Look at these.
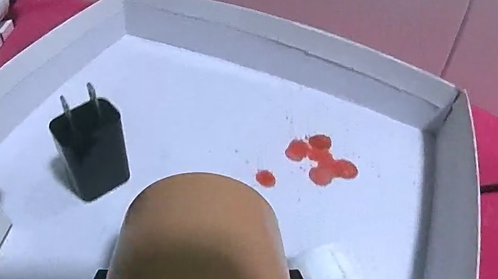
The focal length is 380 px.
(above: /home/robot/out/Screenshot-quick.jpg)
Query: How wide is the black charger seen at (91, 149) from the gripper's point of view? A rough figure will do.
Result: 0.03 m
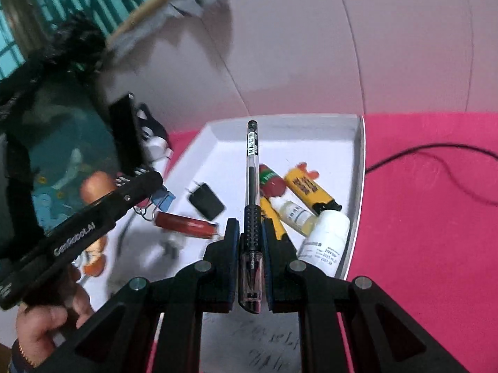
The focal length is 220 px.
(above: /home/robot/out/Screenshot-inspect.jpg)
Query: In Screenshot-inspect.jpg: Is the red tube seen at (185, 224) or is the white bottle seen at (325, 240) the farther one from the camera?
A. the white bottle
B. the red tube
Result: B.
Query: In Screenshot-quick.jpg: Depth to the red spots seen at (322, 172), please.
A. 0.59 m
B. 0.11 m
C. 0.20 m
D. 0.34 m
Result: C.
